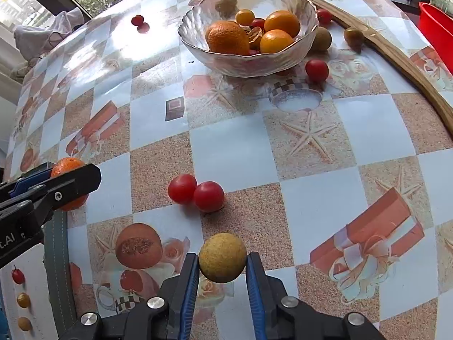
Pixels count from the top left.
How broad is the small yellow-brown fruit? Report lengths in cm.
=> 2.5 cm
